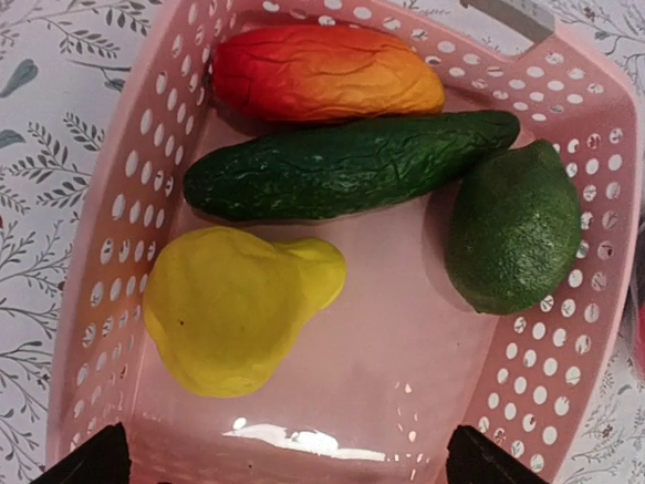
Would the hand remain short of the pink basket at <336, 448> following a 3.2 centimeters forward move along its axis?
Yes.
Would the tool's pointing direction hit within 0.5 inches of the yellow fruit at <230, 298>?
No.
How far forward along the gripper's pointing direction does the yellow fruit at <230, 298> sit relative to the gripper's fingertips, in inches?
1.7 inches in the pointing direction.
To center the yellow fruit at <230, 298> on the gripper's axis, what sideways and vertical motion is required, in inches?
Move 0.8 inches to the left and 0.9 inches up.
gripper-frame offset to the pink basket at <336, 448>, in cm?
In the end effector's frame, the offset from the fingertips to the pink basket at <336, 448> is 2.7 centimeters to the right, 9.1 centimeters down and 6.7 centimeters forward.
